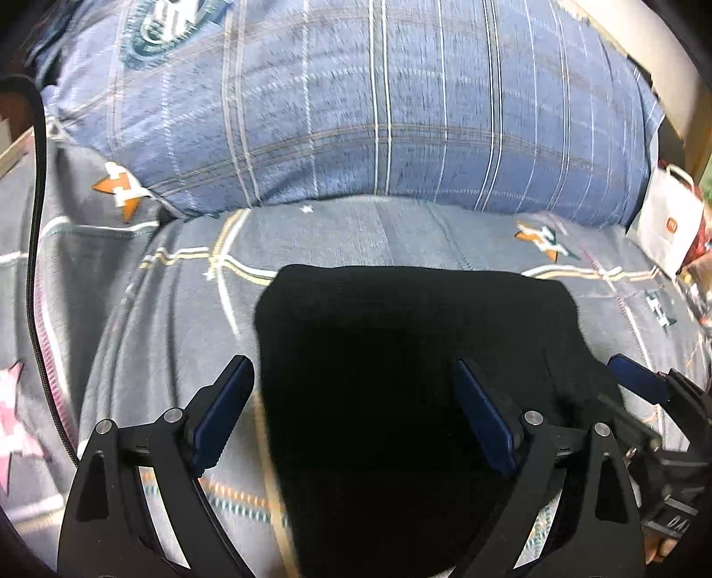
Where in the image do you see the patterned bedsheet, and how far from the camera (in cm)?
[177, 320], 17.8 cm

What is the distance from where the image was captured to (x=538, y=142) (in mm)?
285

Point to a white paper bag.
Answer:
(668, 231)

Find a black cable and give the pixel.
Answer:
(31, 266)

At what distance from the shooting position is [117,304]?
0.169 meters

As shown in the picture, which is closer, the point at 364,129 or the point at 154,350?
the point at 154,350

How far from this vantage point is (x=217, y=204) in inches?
11.28

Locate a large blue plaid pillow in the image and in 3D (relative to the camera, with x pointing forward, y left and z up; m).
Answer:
(378,102), at (0.243, -0.028, 0.202)

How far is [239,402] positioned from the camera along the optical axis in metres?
0.099

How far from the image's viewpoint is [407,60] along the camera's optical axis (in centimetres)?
21.8

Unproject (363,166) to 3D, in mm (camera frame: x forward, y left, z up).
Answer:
(288, -12, 142)

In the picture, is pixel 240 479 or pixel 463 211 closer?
pixel 240 479

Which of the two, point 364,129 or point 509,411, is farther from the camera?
point 364,129

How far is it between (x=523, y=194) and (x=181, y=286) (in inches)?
17.73

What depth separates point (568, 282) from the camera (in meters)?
0.233

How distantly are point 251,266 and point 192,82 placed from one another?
8.70 inches

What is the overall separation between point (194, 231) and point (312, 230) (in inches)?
5.30

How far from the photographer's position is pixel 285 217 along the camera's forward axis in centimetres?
27.6

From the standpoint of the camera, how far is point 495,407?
0.070m

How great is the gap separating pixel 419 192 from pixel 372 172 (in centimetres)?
7.0

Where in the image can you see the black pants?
(400,378)

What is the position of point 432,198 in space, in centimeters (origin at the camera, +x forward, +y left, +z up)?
(33.3, -10.4, 12.1)
